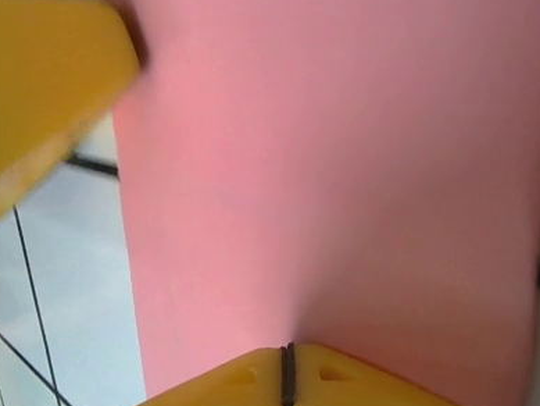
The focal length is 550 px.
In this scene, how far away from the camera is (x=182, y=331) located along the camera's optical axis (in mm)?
123

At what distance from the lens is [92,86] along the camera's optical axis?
0.098 metres

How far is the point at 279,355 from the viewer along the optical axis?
3.42 inches

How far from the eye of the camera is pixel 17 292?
222 mm

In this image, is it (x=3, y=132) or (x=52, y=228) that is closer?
(x=3, y=132)

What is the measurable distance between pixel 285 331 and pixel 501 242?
1.77 inches

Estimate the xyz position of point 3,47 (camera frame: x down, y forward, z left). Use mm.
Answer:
(-25, 88, 43)

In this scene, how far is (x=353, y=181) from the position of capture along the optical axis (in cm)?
7.5

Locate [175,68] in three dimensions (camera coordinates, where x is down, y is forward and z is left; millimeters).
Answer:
(-24, 98, 17)

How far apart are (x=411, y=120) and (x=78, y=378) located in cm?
16.8

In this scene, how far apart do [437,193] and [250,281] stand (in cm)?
4.4

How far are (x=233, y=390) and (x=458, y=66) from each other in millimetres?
51

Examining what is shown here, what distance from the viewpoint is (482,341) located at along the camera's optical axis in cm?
6.7

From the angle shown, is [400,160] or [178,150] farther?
[178,150]

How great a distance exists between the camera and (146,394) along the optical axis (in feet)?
0.492

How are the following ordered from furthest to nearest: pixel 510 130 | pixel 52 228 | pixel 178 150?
1. pixel 52 228
2. pixel 178 150
3. pixel 510 130

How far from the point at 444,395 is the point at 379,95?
41mm

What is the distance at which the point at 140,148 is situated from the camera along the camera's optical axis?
11.5cm

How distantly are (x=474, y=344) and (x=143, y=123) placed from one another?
75 mm

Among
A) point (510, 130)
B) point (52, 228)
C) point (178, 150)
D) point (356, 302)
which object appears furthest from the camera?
point (52, 228)

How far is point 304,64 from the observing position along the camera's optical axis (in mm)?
75

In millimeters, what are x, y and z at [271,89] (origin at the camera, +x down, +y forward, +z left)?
(-17, 82, 0)

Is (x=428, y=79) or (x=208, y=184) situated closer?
(x=428, y=79)
